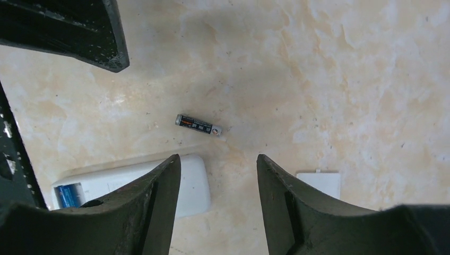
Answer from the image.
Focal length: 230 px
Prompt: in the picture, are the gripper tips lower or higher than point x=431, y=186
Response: Higher.

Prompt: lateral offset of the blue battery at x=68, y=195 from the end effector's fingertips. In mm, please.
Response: 130 mm to the left.

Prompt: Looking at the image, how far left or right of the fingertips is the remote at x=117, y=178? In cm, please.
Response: 8.7 cm to the left.

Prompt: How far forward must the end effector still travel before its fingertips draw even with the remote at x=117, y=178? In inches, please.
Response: Around 0.5 in.

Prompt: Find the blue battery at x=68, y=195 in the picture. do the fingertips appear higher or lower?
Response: Higher.

